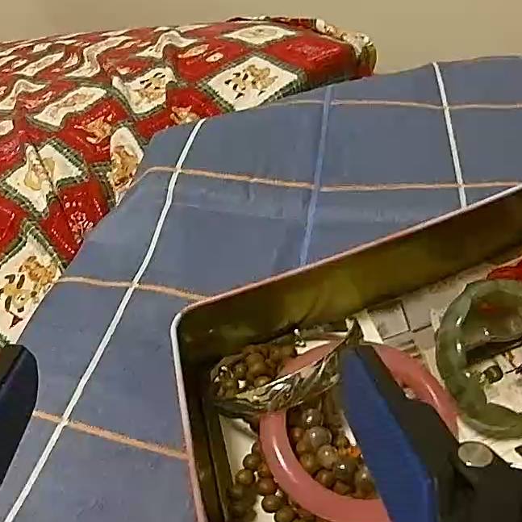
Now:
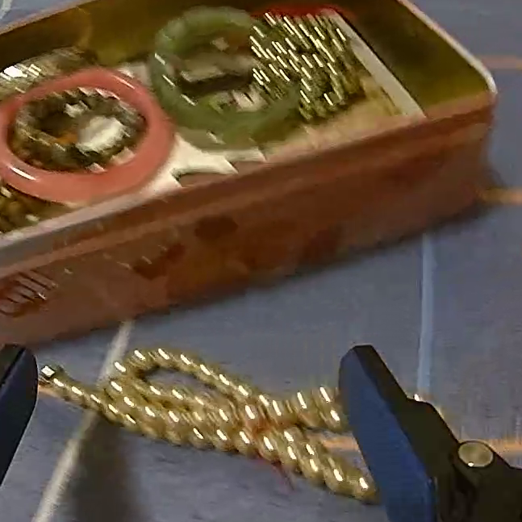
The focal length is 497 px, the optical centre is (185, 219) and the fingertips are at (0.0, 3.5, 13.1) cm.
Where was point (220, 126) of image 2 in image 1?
[511, 421]
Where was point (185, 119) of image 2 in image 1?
[472, 411]
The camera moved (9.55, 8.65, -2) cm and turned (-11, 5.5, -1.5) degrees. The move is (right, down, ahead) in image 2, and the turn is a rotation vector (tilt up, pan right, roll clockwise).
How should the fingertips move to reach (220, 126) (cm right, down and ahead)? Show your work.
Same point in image 1: (511, 421)
Lens distortion: too large to triangulate
Depth ≈ 19.2 cm
Right of the camera = (x - centre x) × depth / focal length = (220 - 185) × 19.2 / 497 = 1.4 cm
Down from the camera = (y - centre y) × depth / focal length = (126 - 219) × 19.2 / 497 = -3.6 cm
Offset = (right, down, depth) - fingertips = (1.4, -3.6, 19.2) - (0.0, 3.5, 13.1) = (1.4, -7.1, 6.1) cm
Is that point where the fingertips would close? no
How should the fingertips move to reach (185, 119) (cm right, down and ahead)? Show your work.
Same point in image 1: (472, 411)
Lens distortion: too large to triangulate
Depth ≈ 19.5 cm
Right of the camera = (x - centre x) × depth / focal length = (185 - 185) × 19.5 / 497 = 0.0 cm
Down from the camera = (y - centre y) × depth / focal length = (119 - 219) × 19.5 / 497 = -3.9 cm
Offset = (right, down, depth) - fingertips = (0.0, -3.9, 19.5) - (0.0, 3.5, 13.1) = (0.0, -7.4, 6.4) cm
Is that point where the fingertips would close? no
